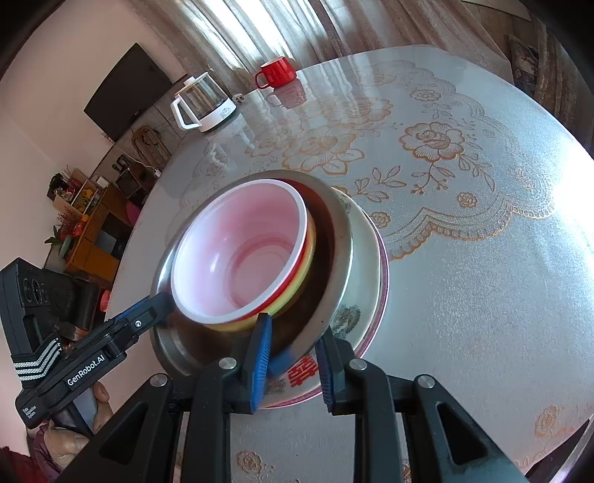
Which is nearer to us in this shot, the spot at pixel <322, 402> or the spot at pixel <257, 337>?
the spot at pixel <257, 337>
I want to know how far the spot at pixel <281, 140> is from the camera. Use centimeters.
34.8 cm
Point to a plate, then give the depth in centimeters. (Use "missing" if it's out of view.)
<371, 260>, 14.1 cm
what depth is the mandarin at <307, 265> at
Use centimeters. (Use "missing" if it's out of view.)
missing
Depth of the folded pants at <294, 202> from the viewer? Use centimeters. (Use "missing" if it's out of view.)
missing
